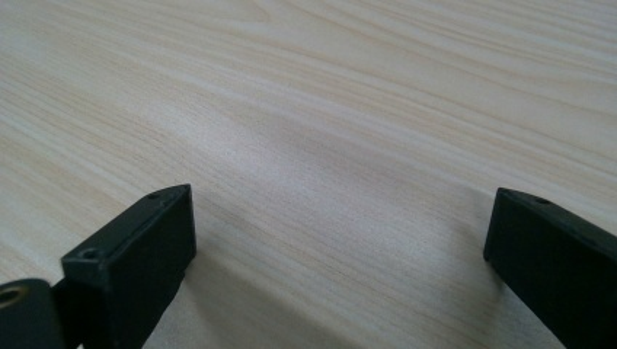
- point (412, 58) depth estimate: 138 mm
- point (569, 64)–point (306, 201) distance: 130 mm
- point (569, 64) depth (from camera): 135 mm
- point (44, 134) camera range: 121 mm
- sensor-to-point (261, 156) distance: 116 mm
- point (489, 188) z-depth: 110 mm
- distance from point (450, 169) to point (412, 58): 55 mm
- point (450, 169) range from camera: 113 mm
